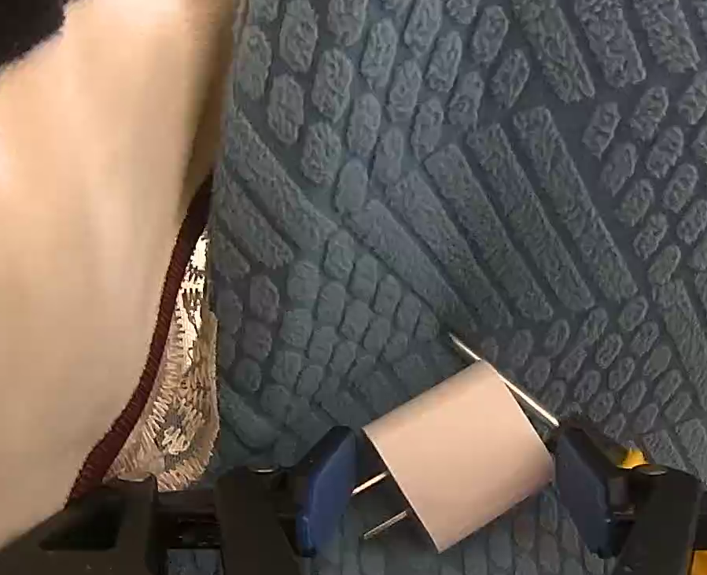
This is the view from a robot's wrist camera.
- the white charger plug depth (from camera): 13.5 cm
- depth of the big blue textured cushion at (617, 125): 14.3 cm
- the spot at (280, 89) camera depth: 13.6 cm
